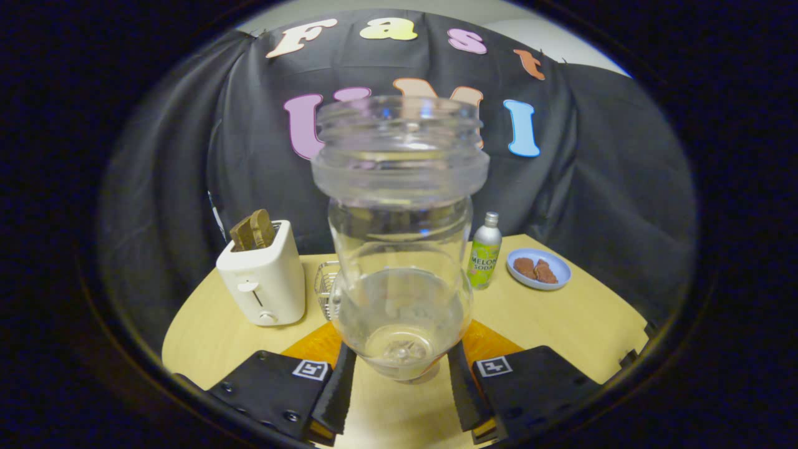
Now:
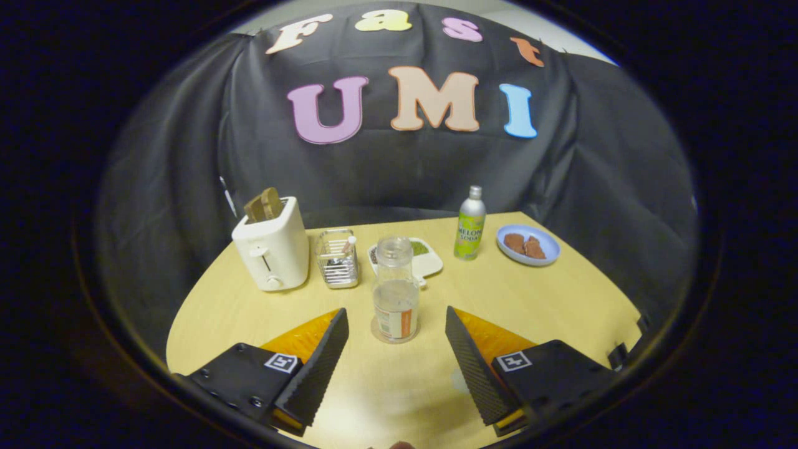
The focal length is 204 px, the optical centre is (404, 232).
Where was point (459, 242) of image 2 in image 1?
[472, 271]
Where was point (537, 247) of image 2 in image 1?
[548, 270]
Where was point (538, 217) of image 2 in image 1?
[541, 238]
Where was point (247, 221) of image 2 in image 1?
[233, 247]
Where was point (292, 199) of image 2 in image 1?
[285, 224]
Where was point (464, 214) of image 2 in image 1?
[479, 242]
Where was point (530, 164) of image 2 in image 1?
[533, 184]
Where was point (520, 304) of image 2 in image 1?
[539, 333]
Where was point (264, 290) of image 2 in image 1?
[256, 324]
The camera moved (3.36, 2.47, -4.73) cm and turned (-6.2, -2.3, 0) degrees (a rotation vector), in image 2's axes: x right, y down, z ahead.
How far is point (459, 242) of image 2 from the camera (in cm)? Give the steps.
Same point in image 1: (472, 271)
Lens distortion: too large to triangulate
Depth ≈ 45.7 cm
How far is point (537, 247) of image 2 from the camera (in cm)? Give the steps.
Same point in image 1: (548, 270)
Lens distortion: too large to triangulate
Depth ≈ 47.1 cm
